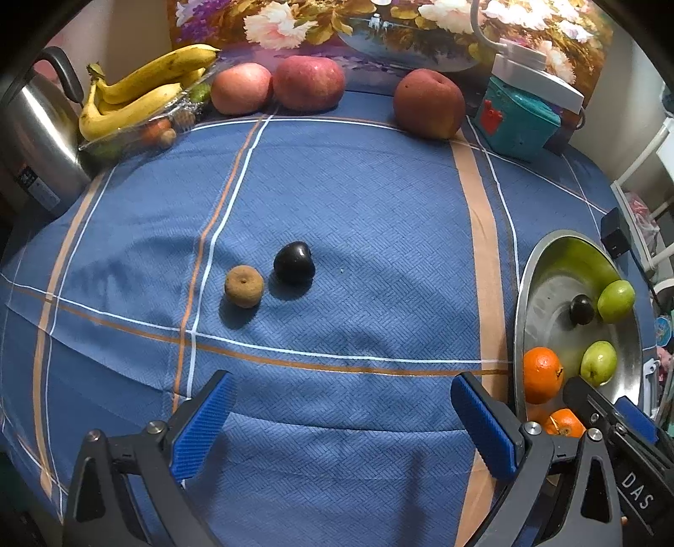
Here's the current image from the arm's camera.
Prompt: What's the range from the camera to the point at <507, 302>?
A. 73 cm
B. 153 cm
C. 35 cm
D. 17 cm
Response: D. 17 cm

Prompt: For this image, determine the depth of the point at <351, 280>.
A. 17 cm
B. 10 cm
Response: A. 17 cm

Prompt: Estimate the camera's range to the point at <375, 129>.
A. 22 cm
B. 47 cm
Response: A. 22 cm

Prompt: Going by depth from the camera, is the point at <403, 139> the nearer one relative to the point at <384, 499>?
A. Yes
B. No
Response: B. No

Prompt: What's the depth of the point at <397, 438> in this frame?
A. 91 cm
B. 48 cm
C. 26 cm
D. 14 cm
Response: D. 14 cm

